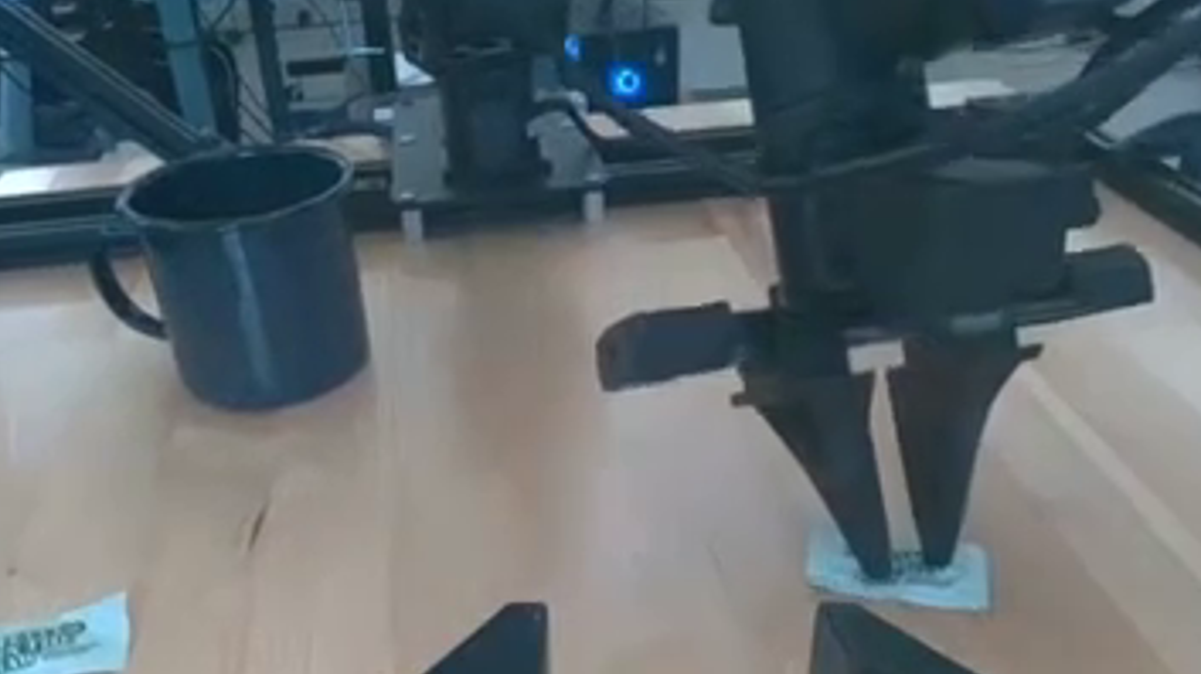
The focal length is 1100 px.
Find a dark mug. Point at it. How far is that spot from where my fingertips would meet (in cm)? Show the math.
Where the fingertips would meet: pixel (700, 673), depth ≈ 10.9 cm
Dark mug: pixel (294, 280), depth ≈ 47.7 cm
Ahead = object depth − fingertip depth = 47.7 − 10.9 = 36.8 cm
Right of the fingertips ≈ -14.1 cm
Down from the fingertips ≈ -10.8 cm
Straight-line distance = √(ahead² + right² + down²) = √(36.8² + (-14.1)² + (-10.8)²) = 40.9 cm
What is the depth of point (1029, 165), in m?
0.300
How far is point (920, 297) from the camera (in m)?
0.317
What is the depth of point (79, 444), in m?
0.483
